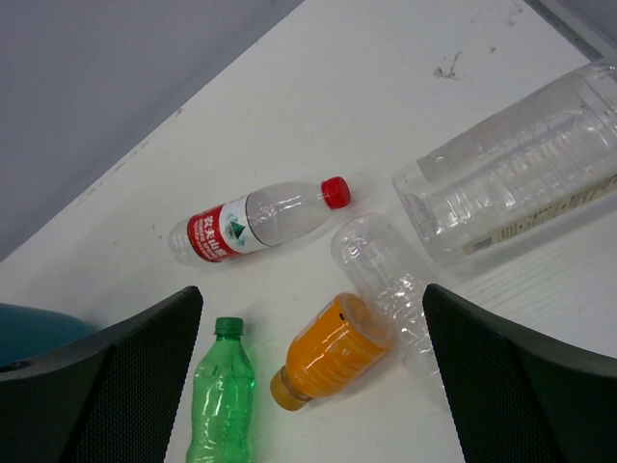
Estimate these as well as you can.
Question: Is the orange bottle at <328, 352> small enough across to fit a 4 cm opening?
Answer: No

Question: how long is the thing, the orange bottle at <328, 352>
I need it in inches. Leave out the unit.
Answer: 5.1

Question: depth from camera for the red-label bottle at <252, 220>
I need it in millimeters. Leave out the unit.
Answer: 398

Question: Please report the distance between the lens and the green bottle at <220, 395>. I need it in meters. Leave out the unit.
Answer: 0.373

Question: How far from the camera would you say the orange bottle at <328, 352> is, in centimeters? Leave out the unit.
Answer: 31.2

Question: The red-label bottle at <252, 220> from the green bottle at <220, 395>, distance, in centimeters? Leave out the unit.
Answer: 17.8

